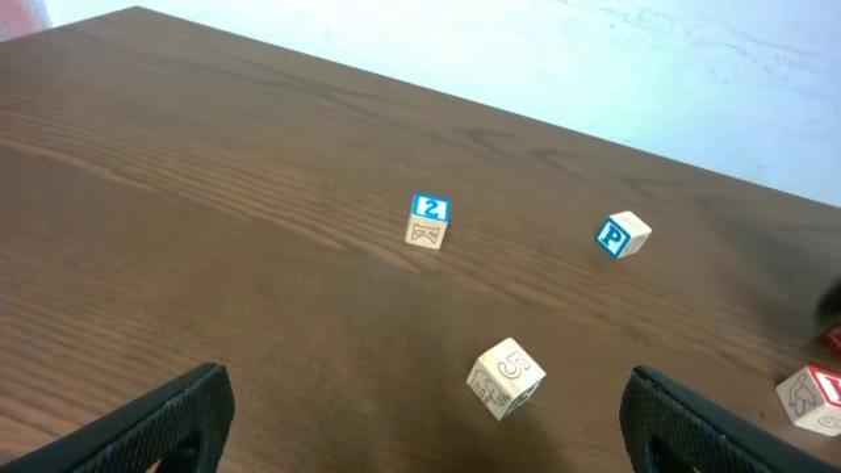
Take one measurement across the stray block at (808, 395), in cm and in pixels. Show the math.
Physical size ~ 4.1 cm
Opposite edges: (808, 367), (808, 428)
Size in pixels = 428 - 367 = 61 px
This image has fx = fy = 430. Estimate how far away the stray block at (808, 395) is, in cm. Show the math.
Distance = focal length * physical size / size in pixels = 430 * 4.1 / 61 = 28.9 cm
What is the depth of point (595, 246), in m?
0.397
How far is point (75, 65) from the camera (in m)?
0.450
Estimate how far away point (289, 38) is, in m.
0.609
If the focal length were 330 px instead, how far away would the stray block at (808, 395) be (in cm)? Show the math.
Distance = focal length * physical size / size in pixels = 330 * 4.1 / 61 = 22.2 cm
